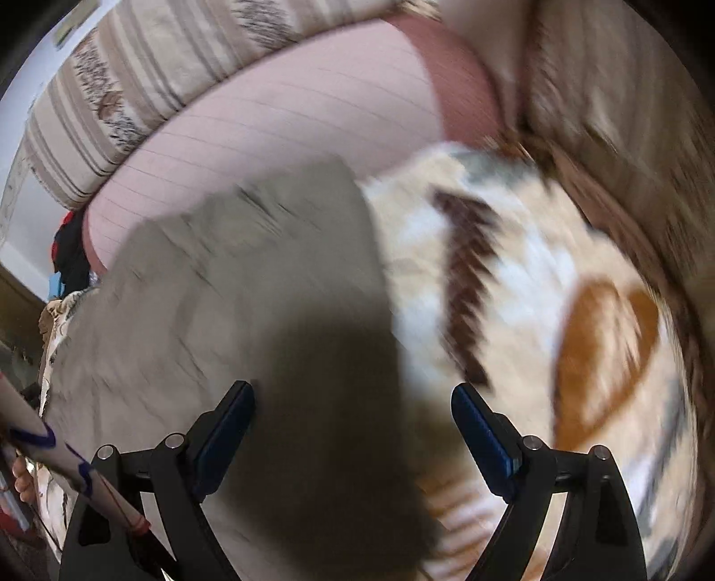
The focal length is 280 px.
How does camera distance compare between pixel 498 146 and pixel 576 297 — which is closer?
pixel 576 297

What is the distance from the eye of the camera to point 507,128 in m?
0.283

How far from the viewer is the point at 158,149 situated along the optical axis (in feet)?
0.926

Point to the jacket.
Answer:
(233, 286)

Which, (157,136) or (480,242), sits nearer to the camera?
(480,242)

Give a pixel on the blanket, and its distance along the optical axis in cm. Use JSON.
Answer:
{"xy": [536, 313], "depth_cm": 17.4}

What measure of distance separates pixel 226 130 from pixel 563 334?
417 mm

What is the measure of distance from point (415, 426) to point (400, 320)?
0.081m

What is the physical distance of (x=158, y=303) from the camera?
0.538ft

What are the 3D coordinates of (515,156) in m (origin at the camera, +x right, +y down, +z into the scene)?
(0.204, -0.192, 0.265)

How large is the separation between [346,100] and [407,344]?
279mm

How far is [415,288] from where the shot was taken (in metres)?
0.219

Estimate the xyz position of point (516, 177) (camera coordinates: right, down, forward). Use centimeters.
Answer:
(18.8, -15.0, 24.9)

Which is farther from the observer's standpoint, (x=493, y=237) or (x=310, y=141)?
(x=310, y=141)

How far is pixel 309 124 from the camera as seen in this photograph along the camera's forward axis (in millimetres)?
270

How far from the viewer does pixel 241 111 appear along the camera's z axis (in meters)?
0.261

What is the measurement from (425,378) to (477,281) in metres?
0.088

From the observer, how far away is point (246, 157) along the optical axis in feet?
0.953

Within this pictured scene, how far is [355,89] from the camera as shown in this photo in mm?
246
